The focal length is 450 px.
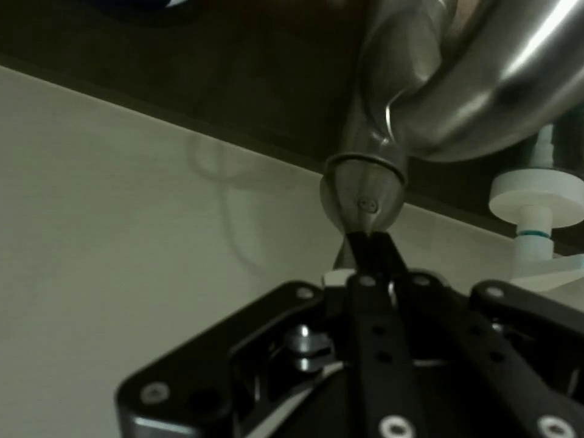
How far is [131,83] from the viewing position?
350 millimetres

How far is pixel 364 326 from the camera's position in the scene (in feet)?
0.32

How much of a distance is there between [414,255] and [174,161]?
0.21 m

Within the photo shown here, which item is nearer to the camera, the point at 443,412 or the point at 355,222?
the point at 443,412

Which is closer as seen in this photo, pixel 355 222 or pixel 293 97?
pixel 355 222

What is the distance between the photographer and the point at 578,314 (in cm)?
11.1

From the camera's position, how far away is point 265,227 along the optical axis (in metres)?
0.36

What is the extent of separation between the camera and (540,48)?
94 mm

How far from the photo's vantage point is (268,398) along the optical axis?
11.4 cm

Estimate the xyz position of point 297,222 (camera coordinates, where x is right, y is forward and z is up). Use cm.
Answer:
(0.5, 36.6, -0.3)

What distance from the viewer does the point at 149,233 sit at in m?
0.35

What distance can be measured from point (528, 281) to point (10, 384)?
1.195 feet

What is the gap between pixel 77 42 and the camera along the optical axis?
350mm

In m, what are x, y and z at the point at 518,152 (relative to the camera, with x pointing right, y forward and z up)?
(0.153, 0.303, 0.045)

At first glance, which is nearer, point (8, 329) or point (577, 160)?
point (577, 160)

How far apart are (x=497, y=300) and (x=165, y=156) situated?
0.984 feet

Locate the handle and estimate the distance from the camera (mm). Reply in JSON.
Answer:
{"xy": [360, 183], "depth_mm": 248}

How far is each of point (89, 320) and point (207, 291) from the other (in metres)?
0.09
